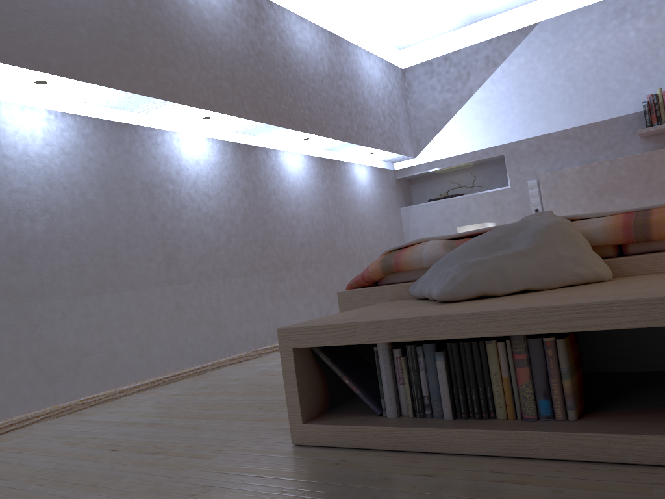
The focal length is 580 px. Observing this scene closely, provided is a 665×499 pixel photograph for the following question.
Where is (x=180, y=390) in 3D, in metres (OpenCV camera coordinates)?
(-0.68, 0.64, 2.59)

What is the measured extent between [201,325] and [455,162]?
2888 millimetres

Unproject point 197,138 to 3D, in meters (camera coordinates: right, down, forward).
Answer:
(-0.76, -0.63, 3.27)

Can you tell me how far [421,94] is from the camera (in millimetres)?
5194

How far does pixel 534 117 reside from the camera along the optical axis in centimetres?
467

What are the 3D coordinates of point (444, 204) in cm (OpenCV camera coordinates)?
(100, -40, 512)

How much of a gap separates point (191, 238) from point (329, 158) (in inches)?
64.2

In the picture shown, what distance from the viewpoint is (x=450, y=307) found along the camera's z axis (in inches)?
55.5

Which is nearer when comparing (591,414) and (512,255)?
(591,414)

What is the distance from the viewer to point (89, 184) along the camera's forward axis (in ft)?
8.66

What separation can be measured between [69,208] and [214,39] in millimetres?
1264

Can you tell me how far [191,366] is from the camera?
118 inches

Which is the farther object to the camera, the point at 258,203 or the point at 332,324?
the point at 258,203

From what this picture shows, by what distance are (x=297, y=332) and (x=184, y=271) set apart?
1724 millimetres

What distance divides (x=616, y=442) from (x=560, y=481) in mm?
141

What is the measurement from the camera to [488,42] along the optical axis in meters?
4.85

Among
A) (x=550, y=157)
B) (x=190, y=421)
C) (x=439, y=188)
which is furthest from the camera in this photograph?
(x=439, y=188)

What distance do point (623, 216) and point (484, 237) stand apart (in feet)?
1.46

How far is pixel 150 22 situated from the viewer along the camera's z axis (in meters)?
2.79

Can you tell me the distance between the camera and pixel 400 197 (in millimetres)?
5382

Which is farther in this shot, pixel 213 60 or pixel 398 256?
pixel 213 60

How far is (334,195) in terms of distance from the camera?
4414 mm

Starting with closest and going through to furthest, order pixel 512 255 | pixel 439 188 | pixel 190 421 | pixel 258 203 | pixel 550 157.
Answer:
pixel 512 255, pixel 190 421, pixel 258 203, pixel 550 157, pixel 439 188
